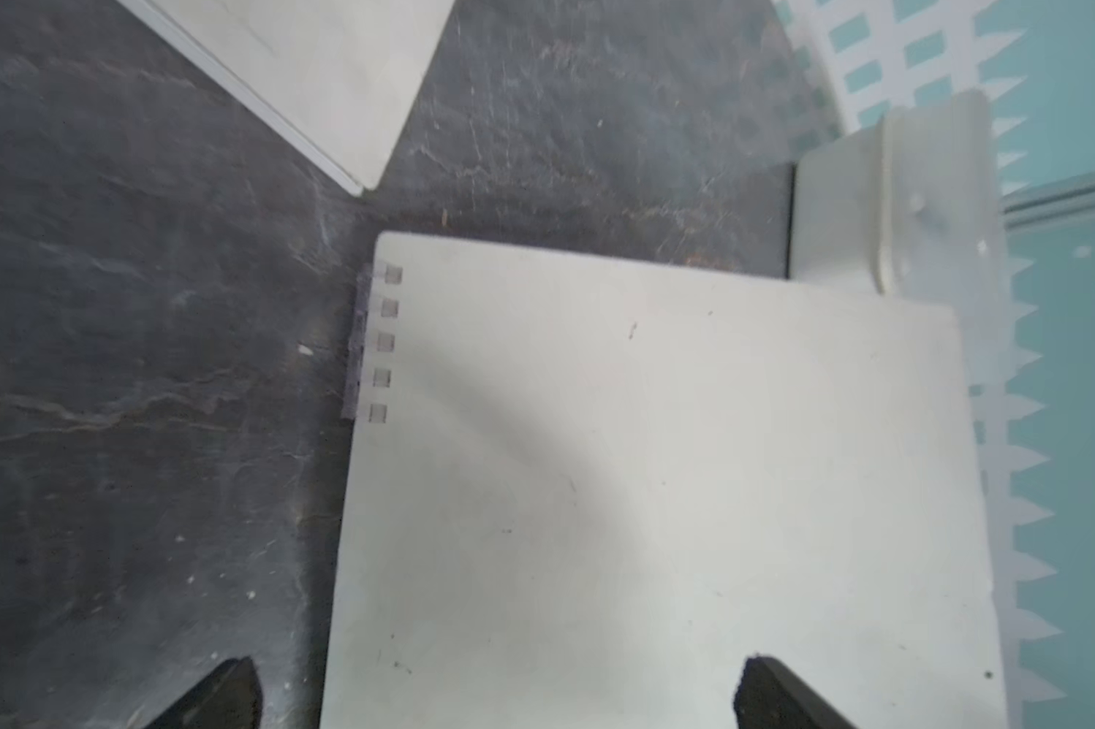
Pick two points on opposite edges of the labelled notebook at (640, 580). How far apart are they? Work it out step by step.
Real size ≈ 19.3 cm
Endpoints: (340, 547), (995, 621)
Size in pixels = √((995 - 340)² + (621 - 547)²) = 659 px
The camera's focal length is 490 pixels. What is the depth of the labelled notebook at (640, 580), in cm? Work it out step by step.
Distance = focal length × real size / size in pixels = 490 × 19.3 / 659 = 14.4 cm
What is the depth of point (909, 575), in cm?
14.6
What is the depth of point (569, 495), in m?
0.139
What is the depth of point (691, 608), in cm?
13.9
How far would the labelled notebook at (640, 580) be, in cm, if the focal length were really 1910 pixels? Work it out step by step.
Distance = focal length × real size / size in pixels = 1910 × 19.3 / 659 = 55.9 cm
